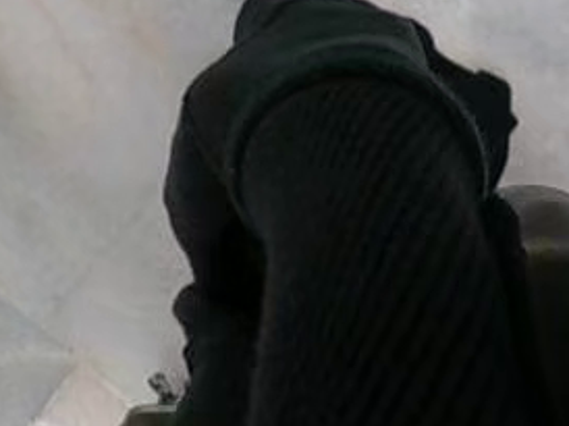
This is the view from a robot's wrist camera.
The distance separating the surface at <119, 55> and the surface at <158, 345> is roughly 21.6 centimeters.
The distance between the lens and the surface at <474, 40> is 63.5 centimeters.
The surface at <125, 30> lies at roughly 64.5 centimeters from the camera.
The surface at <158, 345> appears at a camera distance of 63.5 centimeters.
By my estimate, the surface at <119, 55> is 64.5 centimeters from the camera.
